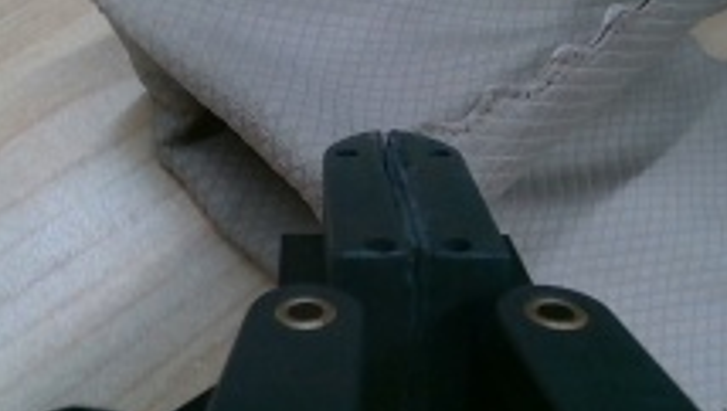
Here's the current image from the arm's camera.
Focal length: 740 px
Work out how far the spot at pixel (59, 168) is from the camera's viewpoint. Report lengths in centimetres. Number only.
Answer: 14.1
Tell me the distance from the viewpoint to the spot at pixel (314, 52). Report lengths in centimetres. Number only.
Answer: 12.5
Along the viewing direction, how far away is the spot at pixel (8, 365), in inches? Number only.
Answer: 4.9
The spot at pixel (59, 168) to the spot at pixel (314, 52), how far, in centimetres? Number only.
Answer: 5.7
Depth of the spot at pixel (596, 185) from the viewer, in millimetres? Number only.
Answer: 161
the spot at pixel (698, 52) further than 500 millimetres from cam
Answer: No.
